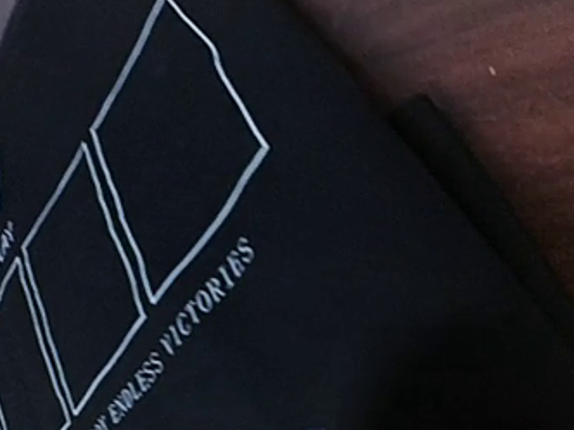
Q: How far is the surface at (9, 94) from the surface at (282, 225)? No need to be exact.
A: Roughly 9 inches in a straight line.
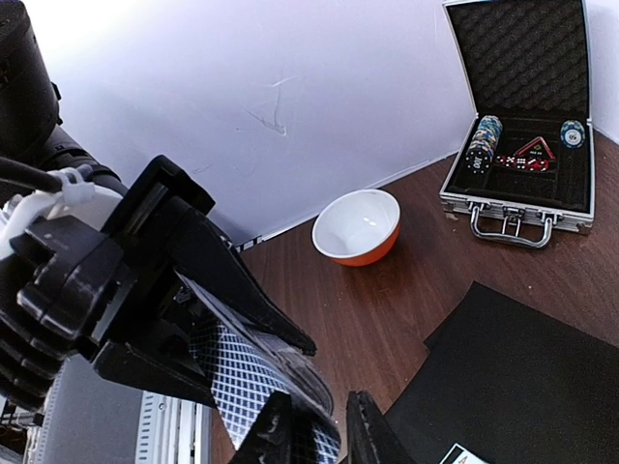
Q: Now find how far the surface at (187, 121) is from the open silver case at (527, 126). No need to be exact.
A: approx 22 inches
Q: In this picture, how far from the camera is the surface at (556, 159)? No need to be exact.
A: The depth is 15 inches.
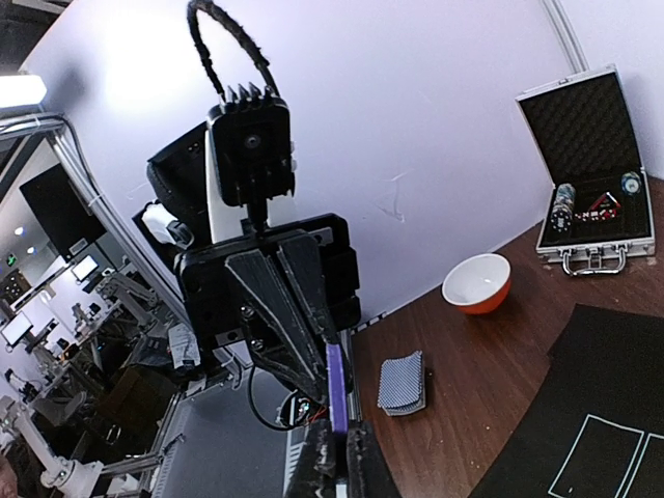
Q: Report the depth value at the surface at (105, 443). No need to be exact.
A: Its depth is about 77 inches.
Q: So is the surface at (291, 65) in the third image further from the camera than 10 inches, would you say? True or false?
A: True.
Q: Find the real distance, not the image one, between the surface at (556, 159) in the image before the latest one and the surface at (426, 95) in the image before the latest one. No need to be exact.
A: About 9 inches apart.
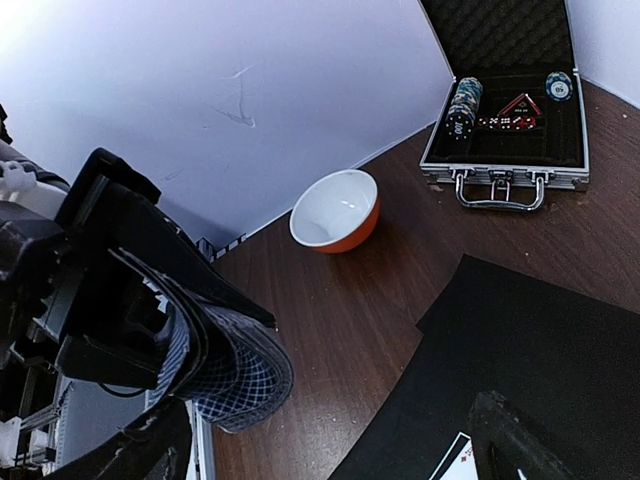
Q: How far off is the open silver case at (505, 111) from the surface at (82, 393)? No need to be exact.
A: 37 inches
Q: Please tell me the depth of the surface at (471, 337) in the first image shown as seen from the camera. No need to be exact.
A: Around 5 inches.
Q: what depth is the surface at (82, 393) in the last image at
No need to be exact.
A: It's 21 inches away.
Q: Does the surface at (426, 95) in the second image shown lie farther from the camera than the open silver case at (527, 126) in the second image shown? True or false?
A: True.
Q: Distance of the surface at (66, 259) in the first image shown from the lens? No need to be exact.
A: Depth: 10 inches.
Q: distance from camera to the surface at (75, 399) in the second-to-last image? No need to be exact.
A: 80 inches or so.
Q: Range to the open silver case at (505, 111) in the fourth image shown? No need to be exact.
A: About 16 inches.
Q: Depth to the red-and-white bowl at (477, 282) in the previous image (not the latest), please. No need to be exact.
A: 22 inches, roughly.
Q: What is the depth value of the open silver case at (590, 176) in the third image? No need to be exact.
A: Around 22 inches.
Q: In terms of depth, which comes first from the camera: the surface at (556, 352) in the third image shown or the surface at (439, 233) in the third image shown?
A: The surface at (556, 352) in the third image shown.
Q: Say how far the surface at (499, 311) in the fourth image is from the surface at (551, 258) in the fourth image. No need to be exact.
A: About 3 inches.
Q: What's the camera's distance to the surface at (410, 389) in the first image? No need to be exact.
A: Around 5 inches.
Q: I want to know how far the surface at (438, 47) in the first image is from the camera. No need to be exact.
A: I'd estimate 6 inches.
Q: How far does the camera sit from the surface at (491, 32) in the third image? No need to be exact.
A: Close to 21 inches.
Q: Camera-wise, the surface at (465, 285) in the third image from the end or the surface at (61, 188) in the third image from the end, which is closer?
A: The surface at (61, 188) in the third image from the end, by the look of it.
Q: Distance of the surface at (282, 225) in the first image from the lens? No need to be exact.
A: It's about 6 inches away.
